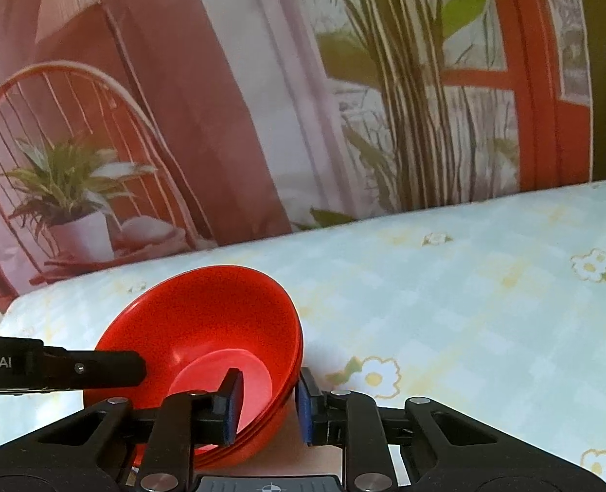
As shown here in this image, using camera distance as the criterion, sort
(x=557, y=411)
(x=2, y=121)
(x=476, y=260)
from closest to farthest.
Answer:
(x=557, y=411)
(x=476, y=260)
(x=2, y=121)

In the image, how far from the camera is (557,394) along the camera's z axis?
157mm

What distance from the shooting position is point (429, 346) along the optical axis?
216 mm

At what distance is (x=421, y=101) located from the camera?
0.345 meters

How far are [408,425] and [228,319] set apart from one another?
0.434 feet

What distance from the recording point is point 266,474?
167mm

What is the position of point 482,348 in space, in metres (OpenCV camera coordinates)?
(0.114, 0.060, 0.202)

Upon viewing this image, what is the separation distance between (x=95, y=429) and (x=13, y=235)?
2.318 ft

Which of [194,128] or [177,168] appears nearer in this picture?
[194,128]

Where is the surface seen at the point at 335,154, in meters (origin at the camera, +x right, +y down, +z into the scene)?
(0.037, -0.103, 0.401)

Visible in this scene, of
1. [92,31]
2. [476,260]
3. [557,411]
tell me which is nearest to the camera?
[557,411]

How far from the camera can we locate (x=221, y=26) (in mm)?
324

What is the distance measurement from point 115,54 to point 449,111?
37.6cm

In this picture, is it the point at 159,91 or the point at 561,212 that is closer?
the point at 561,212

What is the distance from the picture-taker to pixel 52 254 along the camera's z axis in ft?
1.841

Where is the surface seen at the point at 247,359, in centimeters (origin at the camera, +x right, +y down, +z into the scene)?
(-3.0, 6.0, 18.7)

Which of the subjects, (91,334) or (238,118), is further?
(238,118)

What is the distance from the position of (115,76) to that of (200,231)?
246mm

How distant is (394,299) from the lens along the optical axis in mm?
261

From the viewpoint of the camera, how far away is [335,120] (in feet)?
1.238

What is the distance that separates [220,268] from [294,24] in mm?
273

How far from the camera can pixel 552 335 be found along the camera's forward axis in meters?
0.189

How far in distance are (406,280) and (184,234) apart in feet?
1.122
